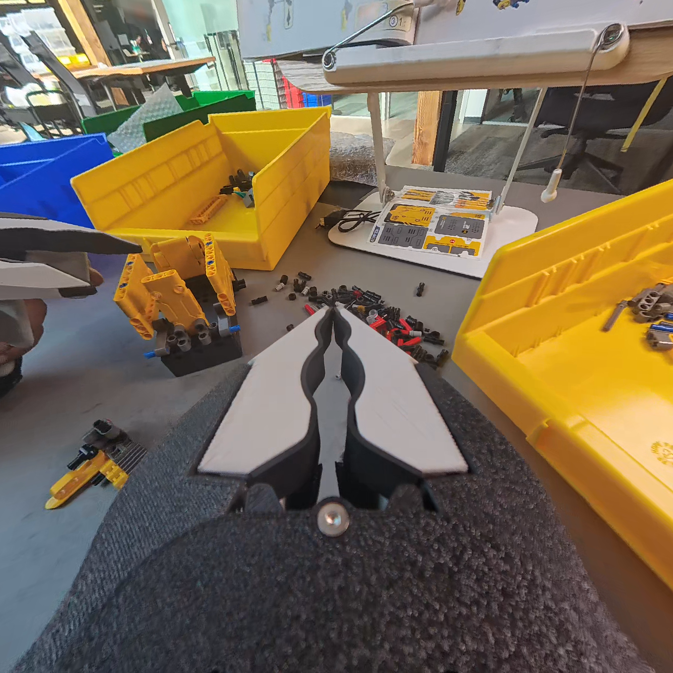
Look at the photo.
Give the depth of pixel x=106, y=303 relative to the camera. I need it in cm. Roughly 31.5cm.
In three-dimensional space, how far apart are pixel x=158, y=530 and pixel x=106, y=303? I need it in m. I'd say 0.352m.
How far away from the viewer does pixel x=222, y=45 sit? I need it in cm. The depth is 431.4cm.
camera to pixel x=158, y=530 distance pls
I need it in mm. Estimated at 53mm.
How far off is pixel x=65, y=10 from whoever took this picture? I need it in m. I'd say 3.515m.
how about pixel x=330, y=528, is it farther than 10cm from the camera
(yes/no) No.
